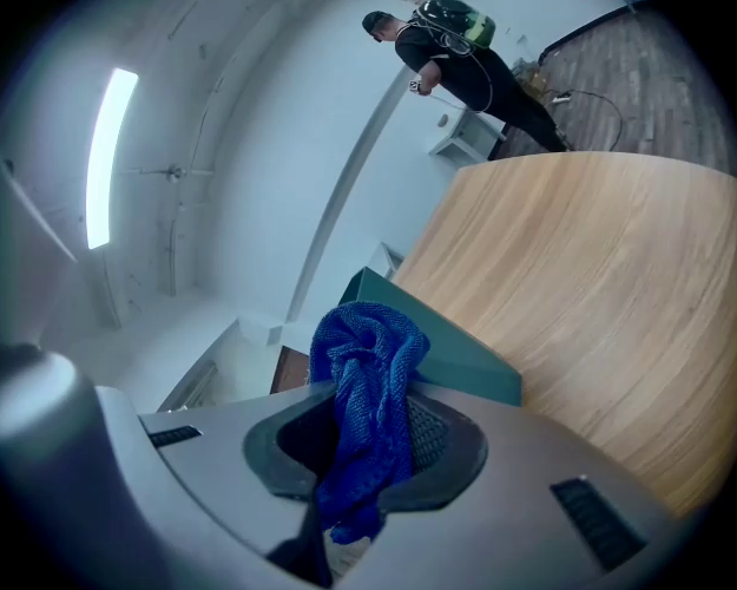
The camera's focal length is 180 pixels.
For the bunched blue cloth at pixel <368, 382> and point <386, 257>, which is farther from the camera? -> point <386, 257>
how far away is point <495, 200> from the camera in this shot
No need to be exact. -> roughly 0.4 m
Say the depth of point <435, 166>. No need to be exact. -> roughly 1.7 m
